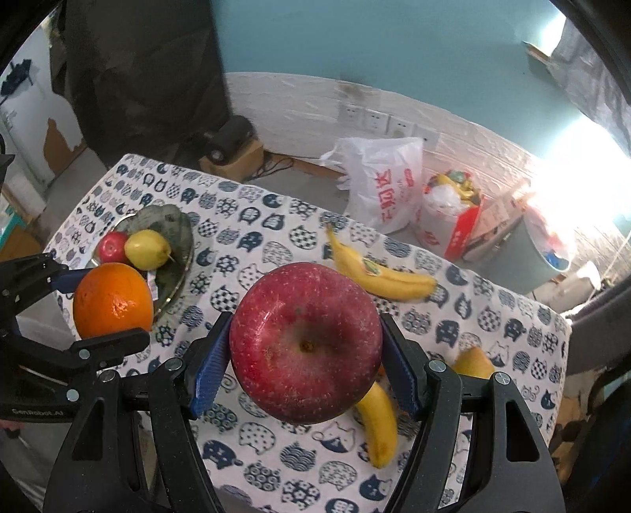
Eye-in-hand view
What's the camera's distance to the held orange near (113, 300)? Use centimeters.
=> Its depth is about 11.2 centimeters.
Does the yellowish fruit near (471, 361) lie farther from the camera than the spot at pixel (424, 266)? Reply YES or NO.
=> NO.
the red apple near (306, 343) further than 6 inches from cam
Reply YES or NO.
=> NO.
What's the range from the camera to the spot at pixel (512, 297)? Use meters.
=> Maybe 0.273 meters.
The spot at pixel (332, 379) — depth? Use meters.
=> Depth: 0.081 meters.
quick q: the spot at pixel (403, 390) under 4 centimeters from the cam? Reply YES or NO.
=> NO.
